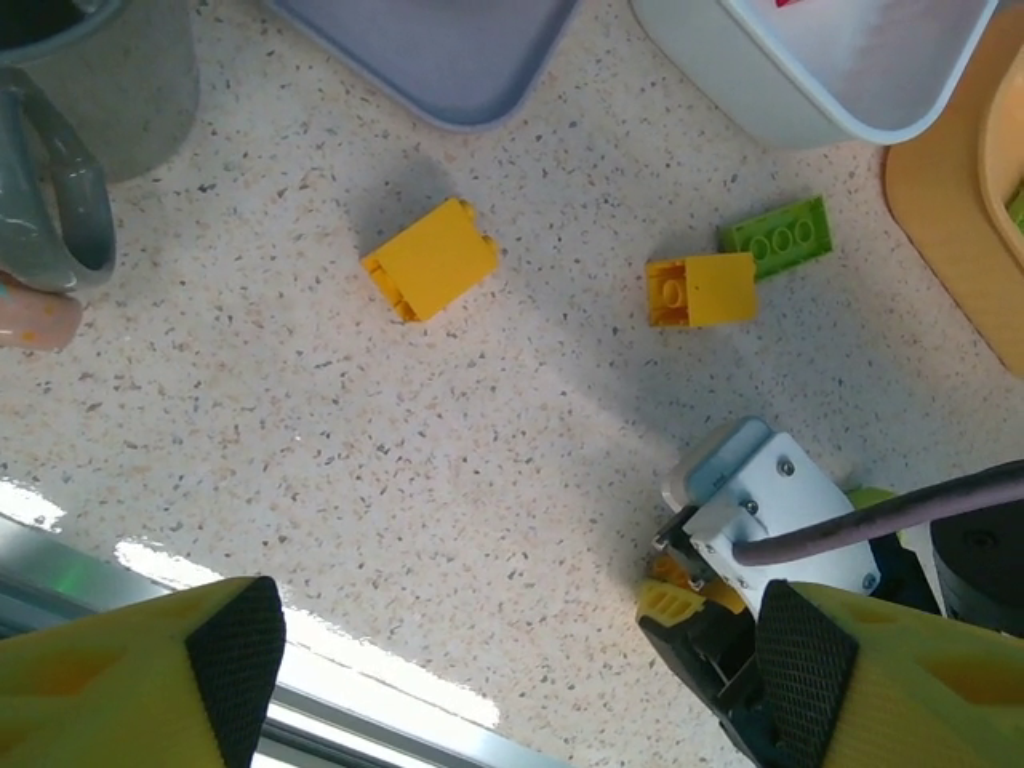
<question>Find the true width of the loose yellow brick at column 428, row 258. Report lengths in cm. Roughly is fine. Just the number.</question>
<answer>3</answer>
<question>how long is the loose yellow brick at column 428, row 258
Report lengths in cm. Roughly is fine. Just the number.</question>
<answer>4</answer>
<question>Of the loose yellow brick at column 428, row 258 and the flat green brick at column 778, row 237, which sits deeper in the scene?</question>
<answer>flat green brick</answer>
